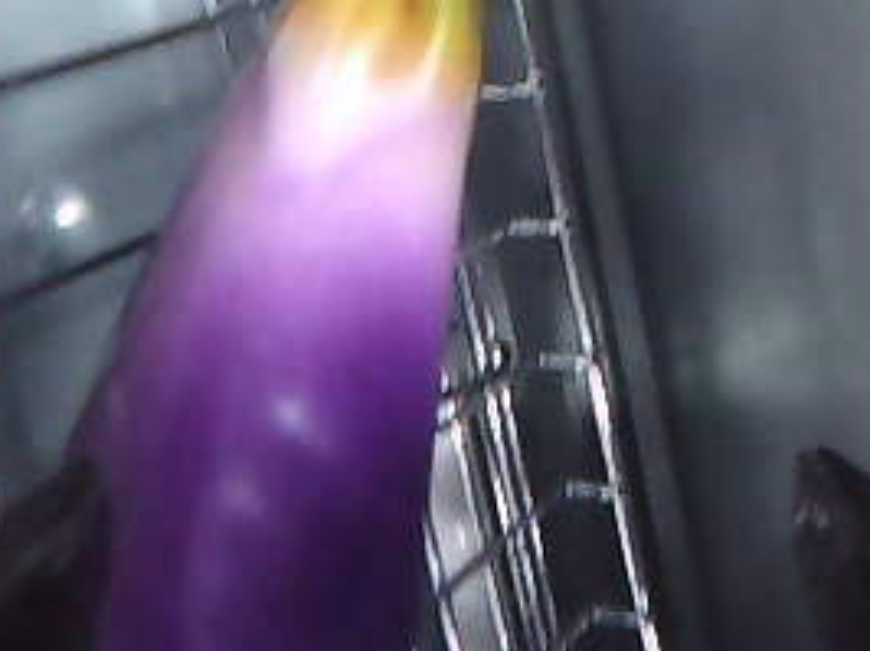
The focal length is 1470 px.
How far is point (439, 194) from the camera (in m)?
0.145
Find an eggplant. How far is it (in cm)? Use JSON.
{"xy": [253, 433], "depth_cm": 12.9}
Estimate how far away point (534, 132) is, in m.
0.298
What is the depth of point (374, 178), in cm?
14.1
